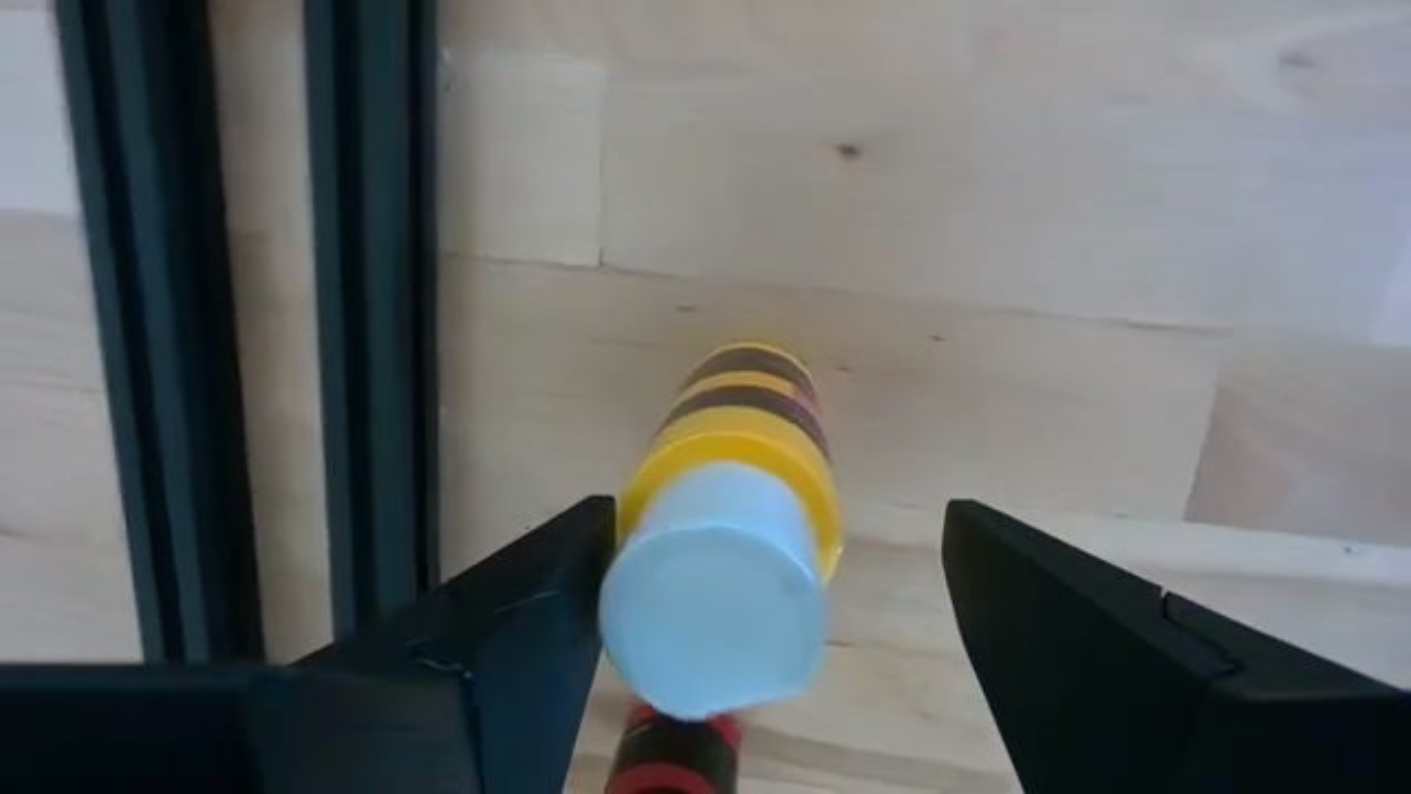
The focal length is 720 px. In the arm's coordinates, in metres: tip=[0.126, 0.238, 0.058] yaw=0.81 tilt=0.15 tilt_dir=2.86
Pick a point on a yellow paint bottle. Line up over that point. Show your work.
Yellow paint bottle: pixel (713, 607)
Spot straight below the gripper: (778, 528)
Gap right in the picture ≈ -0.008 m
Gap up in the picture ≈ 0.001 m
Picture right, in the arm's axes = (cos(yaw), sin(yaw)) = (cos(0.81), sin(0.81)) = (0.689, 0.724)
Picture up, in the arm's axes = (-sin(yaw), cos(yaw)) = (-0.724, 0.689)
Move = gap right × picture right + gap up × picture up = -0.008 × (0.689, 0.724) + 0.001 × (-0.724, 0.689) = (-0.006, -0.005) m
Target = tip + move = (0.126, 0.238) + (-0.006, -0.005) = (0.120, 0.233) m
Distance to move = √((-0.006)² + (-0.005)²) = 0.008 m
Already lined up (within 0.02 m)? 0.008 < 0.02, so yes
